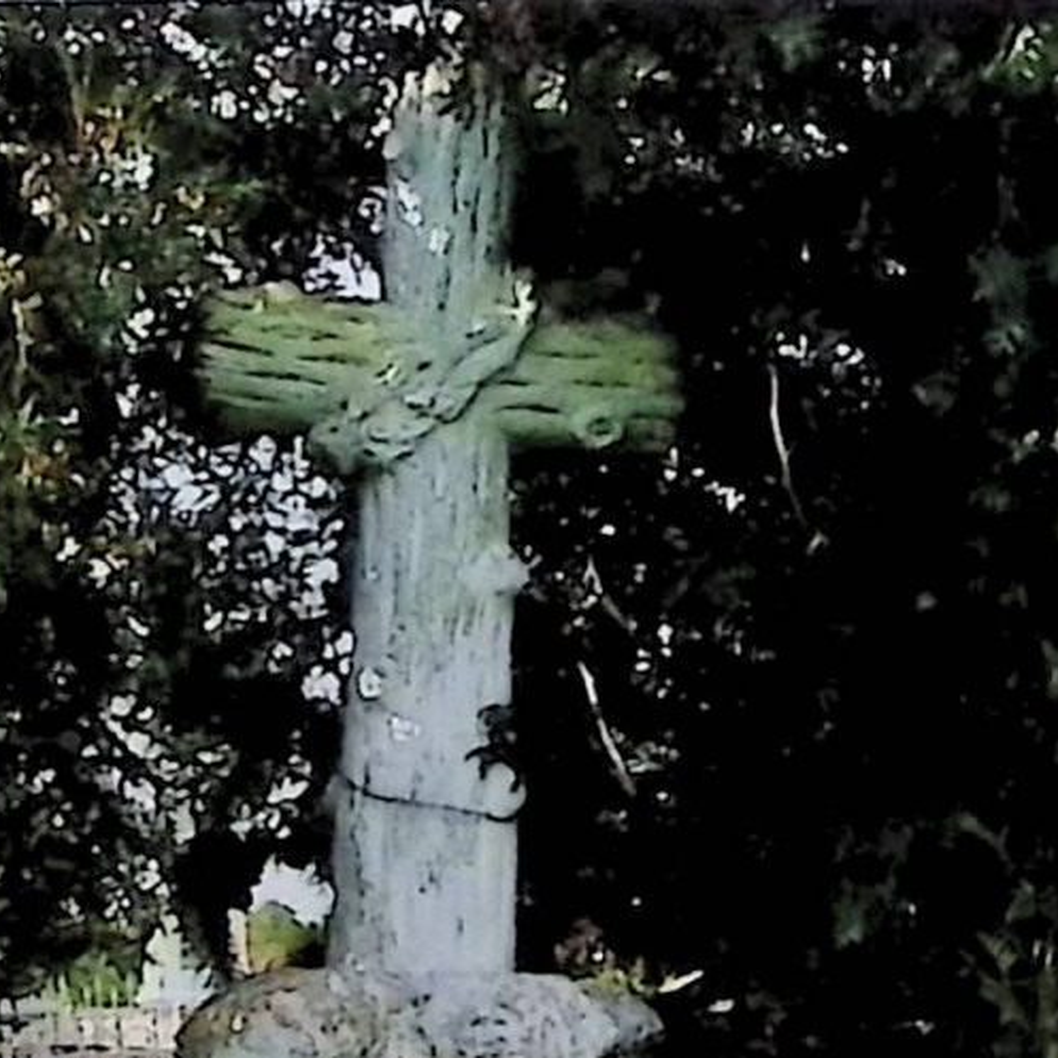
Is the gap between the camera and pixel (875,724) smaller than 3 m? Answer: No
please estimate depth for the cross vertical shaft located at (433,601)
A rough figure will do. Answer: 4.4 m
Does the cross horizontal arm sit beyond the 2 m mark from the camera? Answer: Yes
please estimate depth for pixel (475,24)
A rough figure will do. Answer: 4.4 m
Estimate depth: pixel (571,139). A rough figure will do. Answer: 4.4 m
dist the cross vertical shaft located at (433,601) to pixel (475,24)? A rough figure will do. Answer: 0.7 m
Tell me how far into the scene pixel (205,369) sits, measured from the camera. A rough figure will do. Answer: 4.4 m
